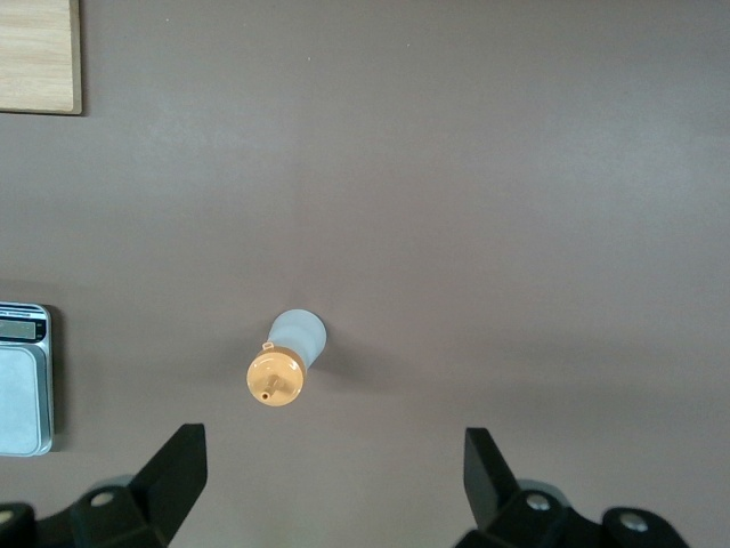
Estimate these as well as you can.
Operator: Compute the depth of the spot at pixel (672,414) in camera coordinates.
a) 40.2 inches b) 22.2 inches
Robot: b
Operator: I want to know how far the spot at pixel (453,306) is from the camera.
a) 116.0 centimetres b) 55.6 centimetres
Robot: b
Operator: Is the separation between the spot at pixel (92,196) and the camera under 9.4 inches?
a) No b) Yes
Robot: a
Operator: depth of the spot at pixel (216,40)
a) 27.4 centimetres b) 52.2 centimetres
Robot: b
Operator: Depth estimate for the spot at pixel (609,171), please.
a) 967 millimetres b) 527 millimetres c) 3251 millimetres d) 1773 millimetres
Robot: b
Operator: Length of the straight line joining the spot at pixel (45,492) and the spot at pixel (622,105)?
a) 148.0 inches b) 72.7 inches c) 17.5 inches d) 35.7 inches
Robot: d
